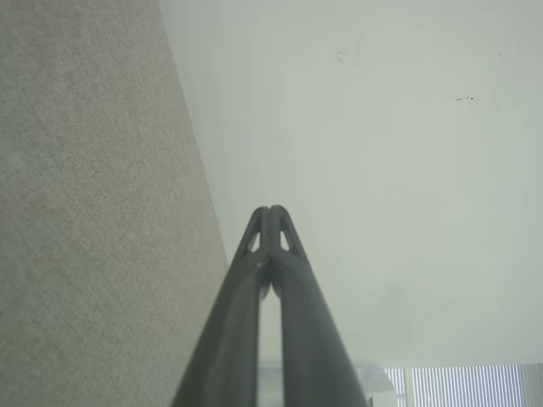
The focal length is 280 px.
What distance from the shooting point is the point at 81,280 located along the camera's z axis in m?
0.181

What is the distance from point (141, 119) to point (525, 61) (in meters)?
0.681

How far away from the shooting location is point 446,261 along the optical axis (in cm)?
77.2

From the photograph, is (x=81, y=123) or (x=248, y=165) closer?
(x=81, y=123)

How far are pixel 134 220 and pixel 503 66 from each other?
2.236ft

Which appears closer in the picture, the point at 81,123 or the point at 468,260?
the point at 81,123

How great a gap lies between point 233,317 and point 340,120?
1.886 feet

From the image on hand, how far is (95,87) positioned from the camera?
19.8 cm

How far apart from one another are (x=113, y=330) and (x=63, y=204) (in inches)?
4.07

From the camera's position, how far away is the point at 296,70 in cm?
52.4

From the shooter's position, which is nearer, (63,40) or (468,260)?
(63,40)

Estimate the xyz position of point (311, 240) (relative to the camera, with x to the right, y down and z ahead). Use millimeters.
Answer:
(112, 103, 780)

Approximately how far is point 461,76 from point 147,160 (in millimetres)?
588

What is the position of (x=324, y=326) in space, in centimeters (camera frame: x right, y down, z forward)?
(1.2, 2.7, 6.2)

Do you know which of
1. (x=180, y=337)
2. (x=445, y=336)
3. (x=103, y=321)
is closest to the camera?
(x=103, y=321)

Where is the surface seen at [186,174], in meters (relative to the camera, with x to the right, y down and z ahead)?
(-0.107, -0.037, 0.354)

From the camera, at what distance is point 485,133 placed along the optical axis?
0.576m

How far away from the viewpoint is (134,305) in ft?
0.763

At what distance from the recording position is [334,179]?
2.179ft

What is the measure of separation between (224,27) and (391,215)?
1.907 ft

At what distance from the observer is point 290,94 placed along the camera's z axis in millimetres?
550

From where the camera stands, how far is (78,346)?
178 millimetres

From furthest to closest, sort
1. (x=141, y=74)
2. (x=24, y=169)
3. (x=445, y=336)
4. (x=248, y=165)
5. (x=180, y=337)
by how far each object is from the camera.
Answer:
1. (x=445, y=336)
2. (x=248, y=165)
3. (x=180, y=337)
4. (x=141, y=74)
5. (x=24, y=169)
